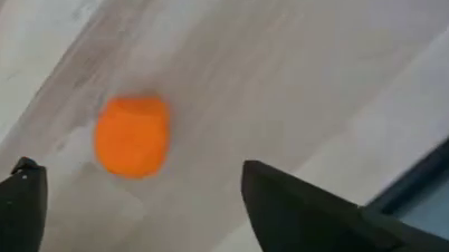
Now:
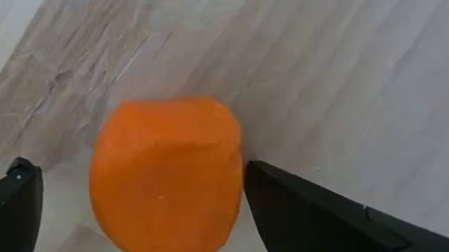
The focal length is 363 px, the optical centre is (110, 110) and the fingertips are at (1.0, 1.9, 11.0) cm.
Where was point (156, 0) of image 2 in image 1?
[134, 44]
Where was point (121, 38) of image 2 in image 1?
[115, 62]
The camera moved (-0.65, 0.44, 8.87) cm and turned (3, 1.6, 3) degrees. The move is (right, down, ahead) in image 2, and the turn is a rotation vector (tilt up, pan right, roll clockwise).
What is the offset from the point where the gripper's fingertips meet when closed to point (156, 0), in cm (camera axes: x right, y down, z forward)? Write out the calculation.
Match in image 1: (134, 44)
Lens distortion: small
With the camera's turn undone = (134, 44) rotated by (-3, -1.6, -3) degrees = (121, 63)
Shift in y = 63 - 0 = 63 px
Pixels from centre = 63 - 110 = -47 px
Depth = (focal length * move down - pixels from centre * move ahead) / shift = (363 * 0.44 - (-47) * 8.87) / 63 = (159.72 - (-416.89)) / 63 = 576.61 / 63 = 9.2 cm
Right of the camera = (x - centre x) * depth / focal length = (156 - 110) * 9.2 / 363 = 1.2 cm
Down from the camera = (y - centre y) * depth / focal length = (0 - 110) * 9.2 / 363 = -2.8 cm
From the fingertips = (right, down, depth) - fingertips = (1.2, -2.8, 9.2) - (1.0, 1.9, 11.0) = (0.2, -4.7, -1.8) cm
Would closing now pinch that exact spot? no
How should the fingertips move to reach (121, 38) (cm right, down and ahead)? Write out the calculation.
Match in image 1: (115, 62)
Lens distortion: small
With the camera's turn undone = (115, 62) rotated by (-3, -1.6, -3) degrees = (103, 81)
Shift in y = 81 - 38 = 43 px
Pixels from centre = 81 - 110 = -29 px
Depth = (focal length * move down - pixels from centre * move ahead) / shift = (363 * 0.44 - (-29) * 8.87) / 43 = (159.72 - (-257.23)) / 43 = 416.95 / 43 = 9.7 cm
Right of the camera = (x - centre x) * depth / focal length = (121 - 110) * 9.7 / 363 = 0.3 cm
Down from the camera = (y - centre y) * depth / focal length = (38 - 110) * 9.7 / 363 = -1.9 cm
From the fingertips = (right, down, depth) - fingertips = (0.3, -1.9, 9.7) - (1.0, 1.9, 11.0) = (-0.7, -3.8, -1.3) cm
Would closing now pinch that exact spot? no
